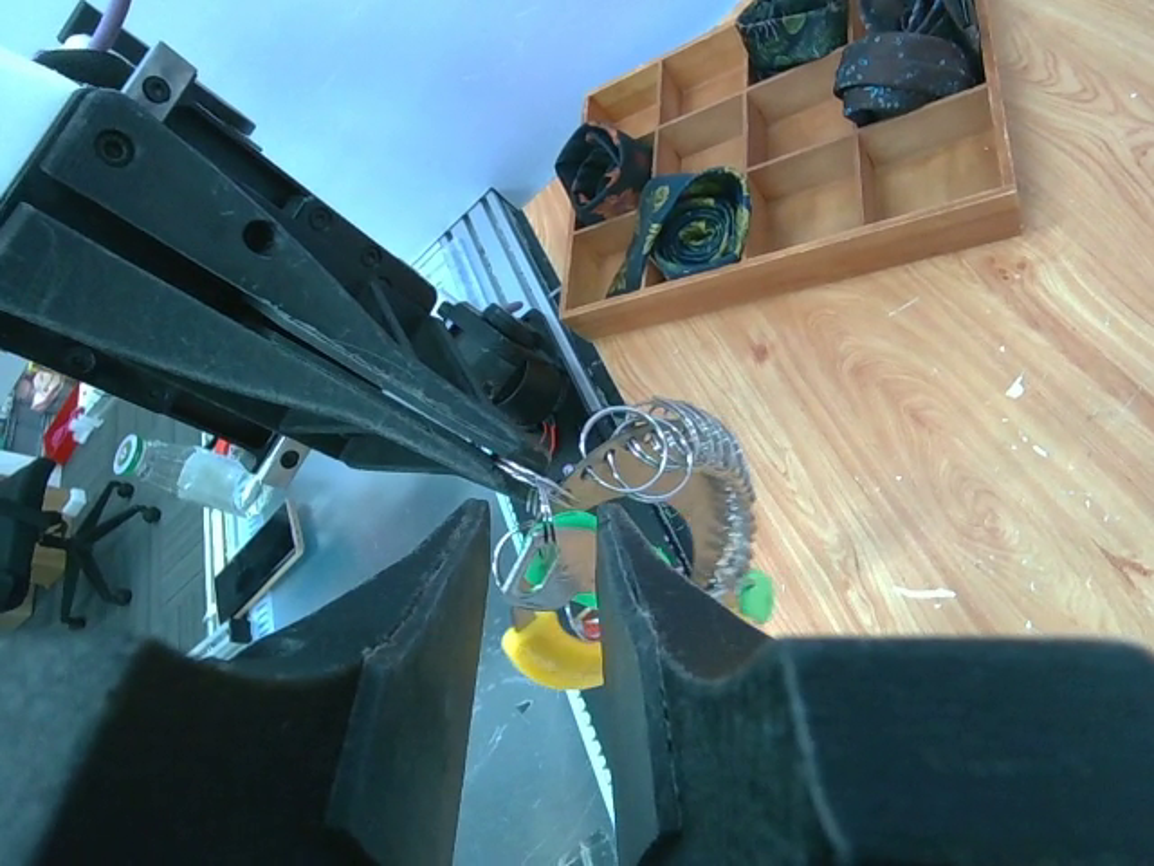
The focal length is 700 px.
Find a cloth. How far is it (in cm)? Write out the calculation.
Pixel: (695, 215)
Opposite edges: (661, 178), (689, 275)
Span in pixels = sqrt((689 - 661)^2 + (275 - 178)^2) = 101 px
True span ≈ 8.0 cm
Distance from the camera = focal length * true span / span in pixels = 700 * 8.0 / 101 = 55.4 cm
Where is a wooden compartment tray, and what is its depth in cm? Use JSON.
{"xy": [911, 188], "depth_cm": 50.7}
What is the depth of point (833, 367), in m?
0.50
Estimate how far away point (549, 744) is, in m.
0.53
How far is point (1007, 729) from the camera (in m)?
0.03
